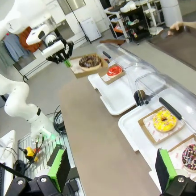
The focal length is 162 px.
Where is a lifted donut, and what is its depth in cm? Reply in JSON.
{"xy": [90, 61], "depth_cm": 63.3}
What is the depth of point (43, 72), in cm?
388.9
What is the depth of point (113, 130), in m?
0.702
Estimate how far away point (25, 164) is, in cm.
93.7
